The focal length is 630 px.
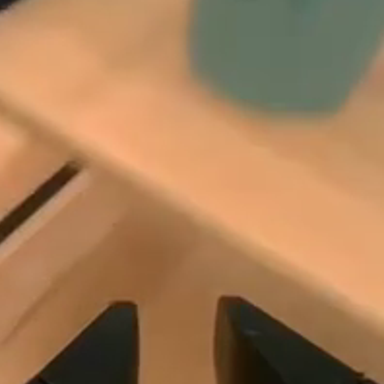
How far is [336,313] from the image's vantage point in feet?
0.696

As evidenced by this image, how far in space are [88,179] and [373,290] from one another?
9.60 inches

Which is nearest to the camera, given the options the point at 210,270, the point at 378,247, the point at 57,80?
the point at 378,247

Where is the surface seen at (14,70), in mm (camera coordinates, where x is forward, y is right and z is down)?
(253, -73, -50)

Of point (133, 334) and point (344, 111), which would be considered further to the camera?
point (344, 111)

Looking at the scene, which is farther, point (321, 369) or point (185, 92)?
point (185, 92)

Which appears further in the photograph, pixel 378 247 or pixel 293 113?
pixel 293 113

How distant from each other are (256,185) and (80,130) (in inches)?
2.72

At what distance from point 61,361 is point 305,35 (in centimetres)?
18.1

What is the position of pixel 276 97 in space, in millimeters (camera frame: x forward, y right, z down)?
(256, 32, -37)

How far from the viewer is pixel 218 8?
0.238m

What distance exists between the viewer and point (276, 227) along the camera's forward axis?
225 mm

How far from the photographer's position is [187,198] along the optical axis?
0.225m

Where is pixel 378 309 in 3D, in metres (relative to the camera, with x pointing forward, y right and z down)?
(0.210, 0.059, 0.038)

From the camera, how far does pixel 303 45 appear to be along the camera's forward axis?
235 mm

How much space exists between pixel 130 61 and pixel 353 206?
11.0 centimetres

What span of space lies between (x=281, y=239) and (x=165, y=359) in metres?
0.149

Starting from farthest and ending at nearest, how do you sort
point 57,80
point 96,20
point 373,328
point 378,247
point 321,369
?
point 96,20, point 57,80, point 378,247, point 373,328, point 321,369

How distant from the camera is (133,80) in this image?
26.5cm

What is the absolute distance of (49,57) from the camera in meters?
0.264

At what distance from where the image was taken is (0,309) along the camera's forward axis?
339 mm

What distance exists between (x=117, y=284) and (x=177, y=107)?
14.6 cm

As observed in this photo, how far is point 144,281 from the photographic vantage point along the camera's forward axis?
37.3 centimetres
